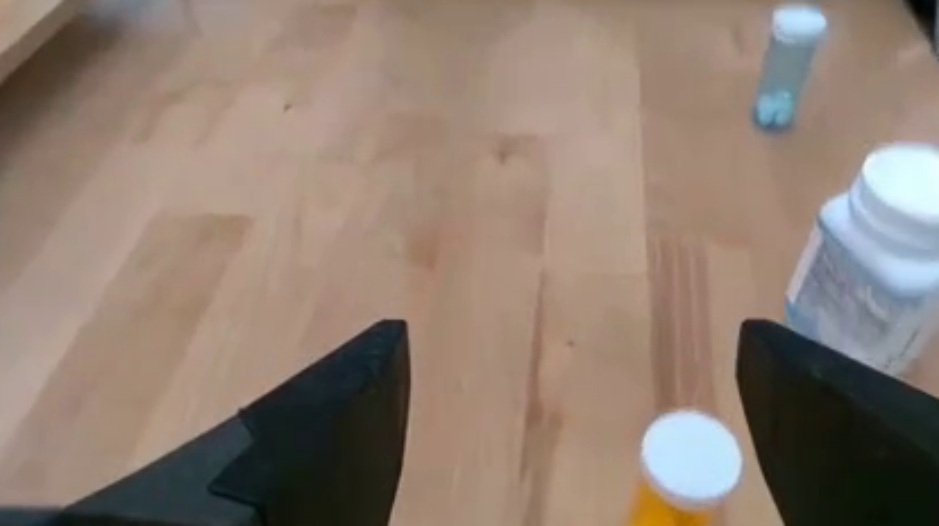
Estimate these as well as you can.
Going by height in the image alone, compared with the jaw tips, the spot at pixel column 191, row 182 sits higher.
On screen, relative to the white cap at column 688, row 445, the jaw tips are higher.
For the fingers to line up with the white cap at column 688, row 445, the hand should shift 40 mm to the right.
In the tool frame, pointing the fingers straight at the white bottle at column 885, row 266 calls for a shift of 118 mm to the right and 39 mm down.
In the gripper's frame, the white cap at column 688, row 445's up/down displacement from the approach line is 66 mm down.
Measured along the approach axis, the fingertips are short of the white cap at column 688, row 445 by 69 mm.
